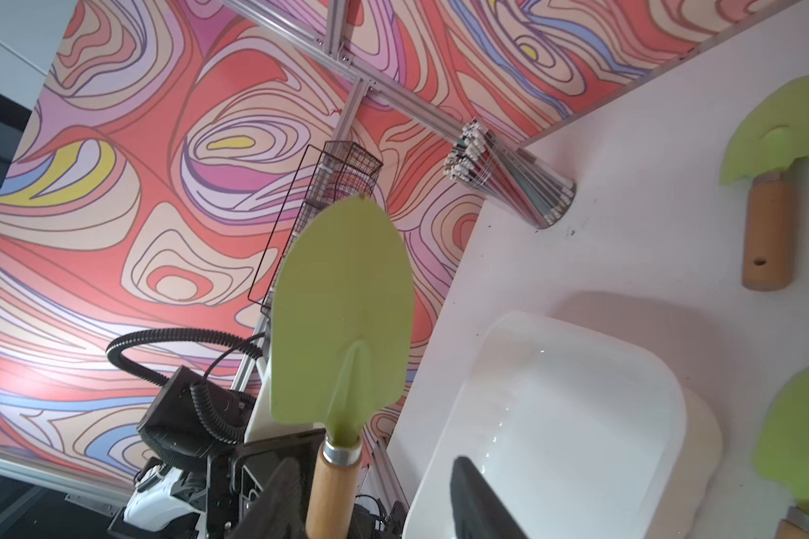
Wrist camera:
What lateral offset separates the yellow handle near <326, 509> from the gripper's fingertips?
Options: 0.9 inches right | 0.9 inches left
0.9 inches left
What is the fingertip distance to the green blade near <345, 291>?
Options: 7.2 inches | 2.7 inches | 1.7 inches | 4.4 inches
2.7 inches
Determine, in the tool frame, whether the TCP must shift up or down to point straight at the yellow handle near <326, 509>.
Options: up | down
down
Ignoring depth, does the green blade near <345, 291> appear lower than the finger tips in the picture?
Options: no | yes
no
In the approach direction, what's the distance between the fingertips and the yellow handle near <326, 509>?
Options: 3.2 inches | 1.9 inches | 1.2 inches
1.2 inches
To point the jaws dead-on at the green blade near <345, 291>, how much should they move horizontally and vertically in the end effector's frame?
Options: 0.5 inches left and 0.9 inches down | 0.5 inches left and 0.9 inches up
0.5 inches left and 0.9 inches up
